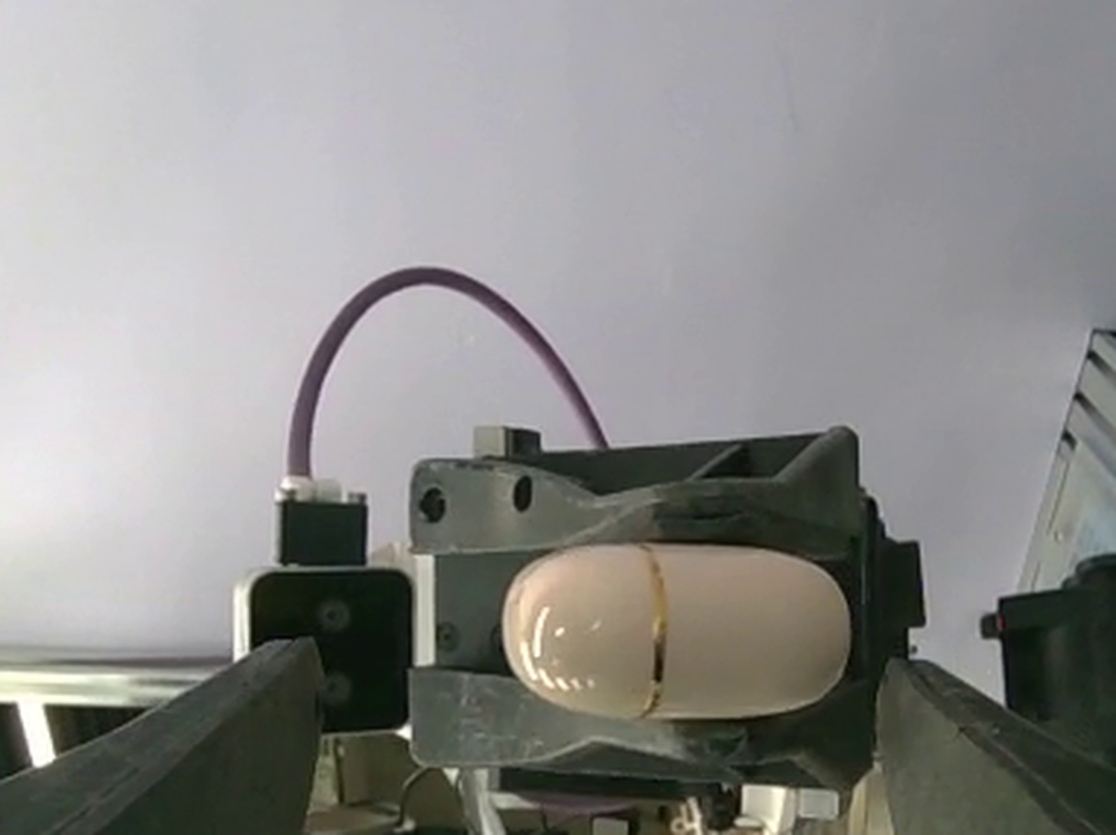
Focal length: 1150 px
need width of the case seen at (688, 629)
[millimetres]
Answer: 24 millimetres
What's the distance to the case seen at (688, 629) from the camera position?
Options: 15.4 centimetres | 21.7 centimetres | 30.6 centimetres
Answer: 15.4 centimetres
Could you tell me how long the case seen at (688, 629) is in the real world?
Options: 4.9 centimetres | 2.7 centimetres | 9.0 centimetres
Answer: 4.9 centimetres
